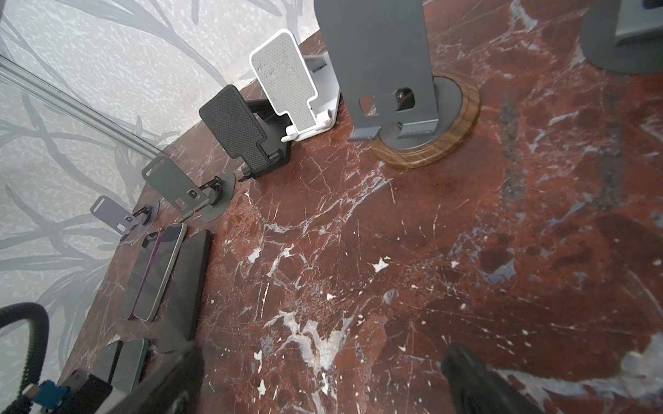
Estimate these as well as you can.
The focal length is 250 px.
* **lens-to-spot at pixel (45,293) distance:** 54.1 centimeters
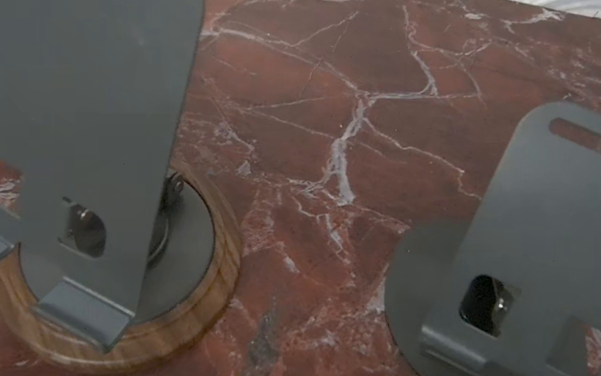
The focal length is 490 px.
* **lens-to-spot at pixel (210,255) distance:** 18.9 centimeters
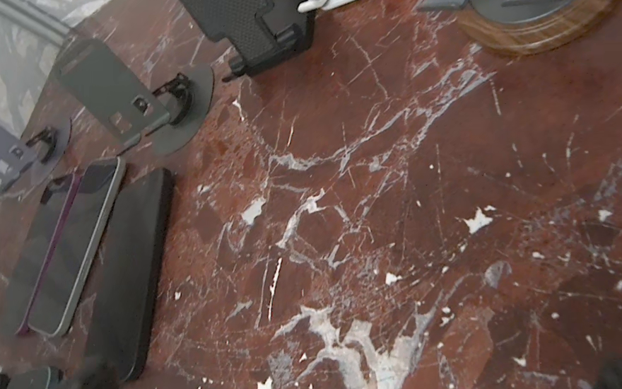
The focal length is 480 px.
* **lens-to-spot at pixel (20,337) distance:** 49.6 centimeters
